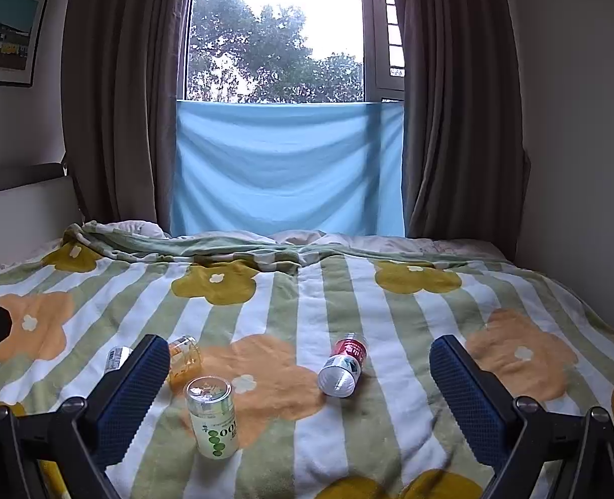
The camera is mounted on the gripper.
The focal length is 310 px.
| distance from camera to the surface at (407, 23) (m) | 1.132 |
| the surface at (248, 461) depth (m) | 0.326 |
| viewer distance to the surface at (272, 358) (m) | 0.550 |
| more distant of the surface at (519, 40) / the surface at (315, 300) | surface at (519, 40) |
| the surface at (242, 285) vs the surface at (230, 181) farther | surface at (230, 181) |
